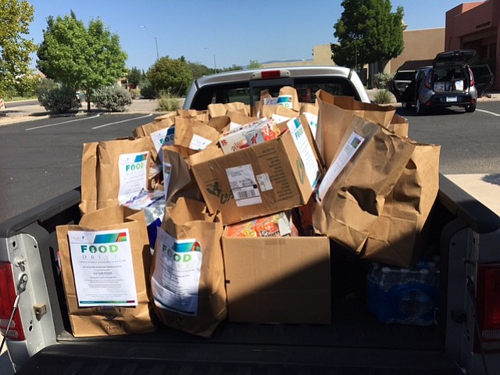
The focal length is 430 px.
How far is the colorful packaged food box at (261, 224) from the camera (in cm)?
204.1
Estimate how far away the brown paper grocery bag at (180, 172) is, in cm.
217.2
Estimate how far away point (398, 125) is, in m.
2.523
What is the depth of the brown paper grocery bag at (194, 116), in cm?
321.5
